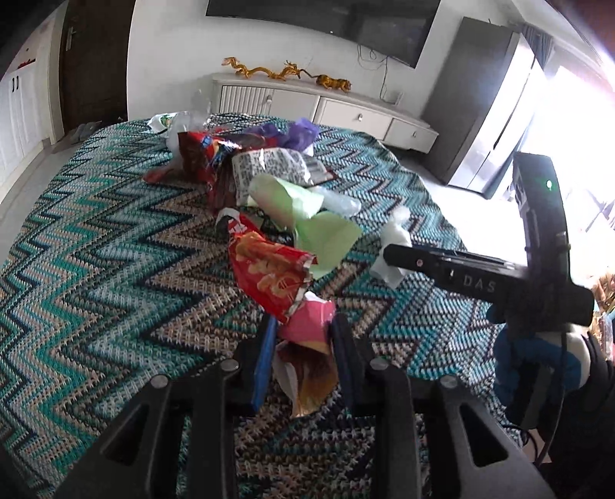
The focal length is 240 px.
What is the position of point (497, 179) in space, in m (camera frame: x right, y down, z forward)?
(2.194, -0.907, 1.905)

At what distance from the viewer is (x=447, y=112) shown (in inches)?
59.40

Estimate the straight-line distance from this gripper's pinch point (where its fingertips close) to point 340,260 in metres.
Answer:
0.072

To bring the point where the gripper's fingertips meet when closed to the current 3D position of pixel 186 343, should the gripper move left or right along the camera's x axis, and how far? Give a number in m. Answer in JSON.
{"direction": "left", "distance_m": 0.073}

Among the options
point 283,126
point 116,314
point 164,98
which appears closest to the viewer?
point 116,314

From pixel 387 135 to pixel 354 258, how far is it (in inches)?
69.18

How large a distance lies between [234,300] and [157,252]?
0.253ft

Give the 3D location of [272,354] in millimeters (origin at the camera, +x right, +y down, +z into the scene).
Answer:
(-14, 41, 95)

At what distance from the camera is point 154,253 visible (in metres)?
0.160

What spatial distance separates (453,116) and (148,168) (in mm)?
2247

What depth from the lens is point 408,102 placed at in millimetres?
1643

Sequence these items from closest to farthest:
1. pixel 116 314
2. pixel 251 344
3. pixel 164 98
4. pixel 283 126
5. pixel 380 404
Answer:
pixel 380 404 → pixel 251 344 → pixel 116 314 → pixel 283 126 → pixel 164 98

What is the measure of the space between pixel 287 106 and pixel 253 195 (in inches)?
52.47

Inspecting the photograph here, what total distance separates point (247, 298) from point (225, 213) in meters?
0.068

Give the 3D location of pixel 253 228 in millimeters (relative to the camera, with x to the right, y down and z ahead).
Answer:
(-36, -21, 166)

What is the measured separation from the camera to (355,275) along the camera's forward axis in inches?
7.74

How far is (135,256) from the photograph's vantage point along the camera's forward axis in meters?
0.154

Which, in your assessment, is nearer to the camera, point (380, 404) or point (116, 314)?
point (380, 404)

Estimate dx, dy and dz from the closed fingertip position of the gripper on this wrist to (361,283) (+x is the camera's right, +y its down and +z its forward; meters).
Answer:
(0.048, -0.014, 0.062)

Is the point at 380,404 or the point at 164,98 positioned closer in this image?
the point at 380,404

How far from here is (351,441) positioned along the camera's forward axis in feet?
0.359

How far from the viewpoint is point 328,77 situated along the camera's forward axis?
1.218m

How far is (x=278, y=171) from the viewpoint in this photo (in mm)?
183

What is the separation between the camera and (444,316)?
19.1cm

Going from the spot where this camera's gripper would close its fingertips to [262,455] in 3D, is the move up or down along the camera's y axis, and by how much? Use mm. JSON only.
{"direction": "down", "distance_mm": 75}

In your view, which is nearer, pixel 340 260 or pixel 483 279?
pixel 483 279

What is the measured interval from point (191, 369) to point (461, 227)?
1.730 m
